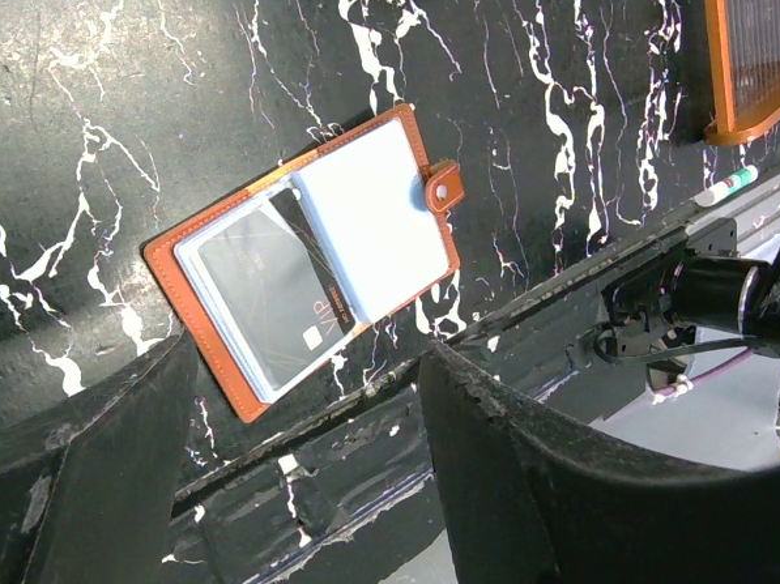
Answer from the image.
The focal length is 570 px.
how far in front of the tool tip is the card holder near 371,225, along the approach
[cm] Say it as you would aloud.
Answer:
thirteen centimetres
Which way should I jog the tool to line it up with the card holder near 371,225, left or right?
Answer:
right
